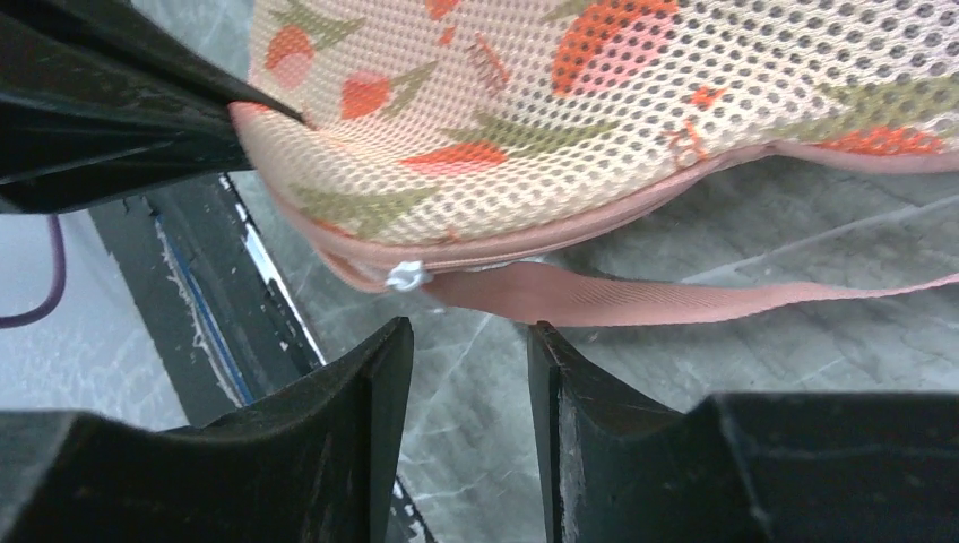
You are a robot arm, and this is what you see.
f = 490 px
do i go right to grab the pink strap?
[a] Yes
[b] No
[a] Yes
how far forward along the approach axis is the pink strap relative to the finger tips
Use m.
0.017 m.
